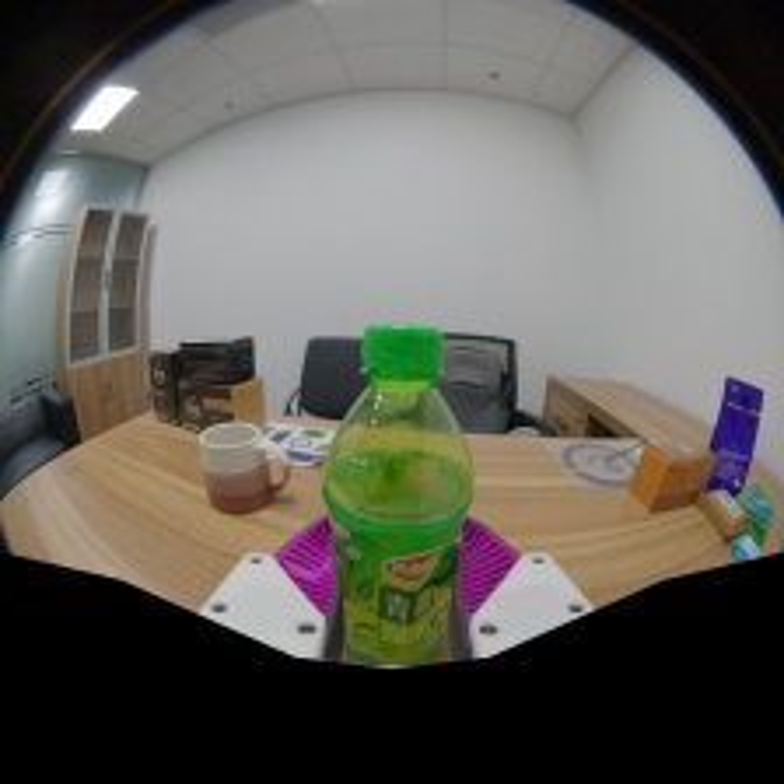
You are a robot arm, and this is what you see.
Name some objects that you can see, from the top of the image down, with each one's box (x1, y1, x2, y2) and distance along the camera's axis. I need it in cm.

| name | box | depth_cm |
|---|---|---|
| black office chair | [438, 332, 556, 438] | 112.7 |
| black armchair | [284, 332, 556, 438] | 112.7 |
| black office chair | [284, 336, 368, 420] | 143.9 |
| black and brown box | [178, 336, 256, 385] | 43.7 |
| black and brown box | [150, 350, 182, 424] | 46.4 |
| black and brown box | [178, 378, 266, 430] | 45.6 |
| wooden desk | [542, 378, 784, 553] | 88.3 |
| wooden cabinet | [542, 378, 637, 438] | 94.6 |
| white and brown mug | [200, 424, 290, 514] | 27.2 |

